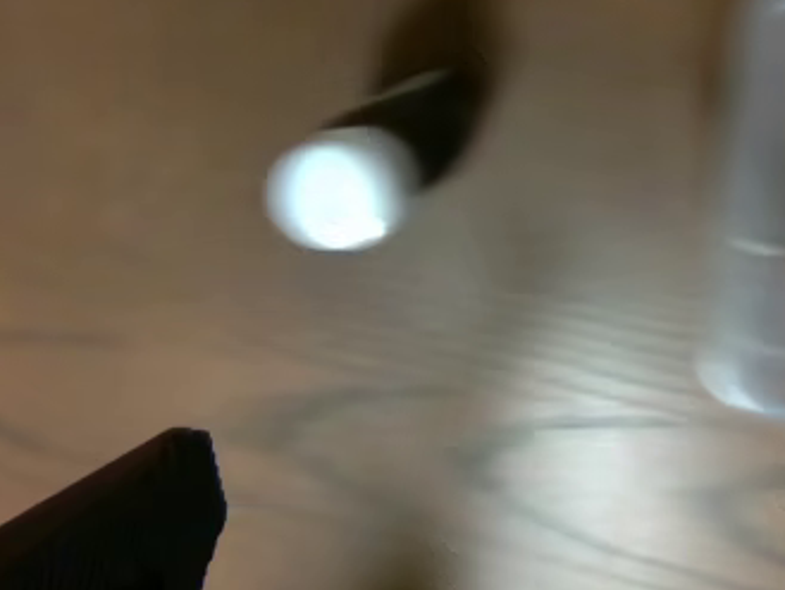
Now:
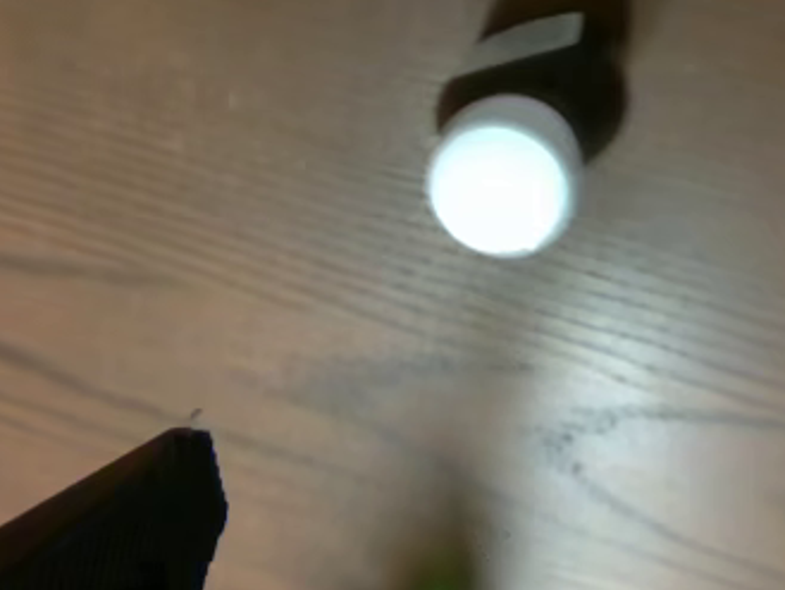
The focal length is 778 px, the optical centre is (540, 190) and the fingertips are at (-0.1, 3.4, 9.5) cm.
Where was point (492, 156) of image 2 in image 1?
[323, 171]
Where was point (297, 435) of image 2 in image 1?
[241, 476]
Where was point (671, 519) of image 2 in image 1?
[585, 526]
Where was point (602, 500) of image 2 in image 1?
[521, 513]
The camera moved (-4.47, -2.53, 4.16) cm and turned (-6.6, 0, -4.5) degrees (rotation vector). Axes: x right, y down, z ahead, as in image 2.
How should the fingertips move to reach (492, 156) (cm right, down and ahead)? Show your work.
In image 1: (323, 171)
Lens distortion: small
With the camera's turn undone = (323, 171) rotated by (6.6, 0, 4.5) degrees = (326, 64)
Shift in x = 326 - 492 = -166 px
Pixels from centre = 326 - 540 = -214 px
Depth = (focal length * move right - pixels from centre * move ahead) / shift = (778 * (-4.47) - (-214) * 4.16) / (-166) = (-3477.66 - (-890.24)) / (-166) = -2587.42 / (-166) = 15.6 cm
Right of the camera = (x - centre x) * depth / focal length = (492 - 540) * 15.6 / 778 = -1.0 cm
Down from the camera = (y - centre y) * depth / focal length = (156 - 190) * 15.6 / 778 = -0.7 cm
Offset = (right, down, depth) - fingertips = (-1.0, -0.7, 15.6) - (-0.1, 3.4, 9.5) = (-0.9, -4.1, 6.1) cm
Would closing now pinch that exact spot? no
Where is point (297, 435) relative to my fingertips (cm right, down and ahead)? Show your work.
In image 1: (241, 476)
Lens distortion: small
With the camera's turn undone = (241, 476) rotated by (6.6, 0, 4.5) degrees = (233, 355)
Shift in y = 355 - 435 = -80 px
Pixels from centre = 355 - 190 = 165 px
Depth = (focal length * move down - pixels from centre * move ahead) / shift = (778 * (-2.53) - 165 * 4.16) / (-80) = (-1968.34 - 686.4) / (-80) = -2654.74 / (-80) = 33.2 cm
Right of the camera = (x - centre x) * depth / focal length = (297 - 540) * 33.2 / 778 = -10.4 cm
Down from the camera = (y - centre y) * depth / focal length = (435 - 190) * 33.2 / 778 = 10.5 cm
Offset = (right, down, depth) - fingertips = (-10.4, 10.5, 33.2) - (-0.1, 3.4, 9.5) = (-10.3, 7.1, 23.7) cm
Would closing now pinch that exact spot? no
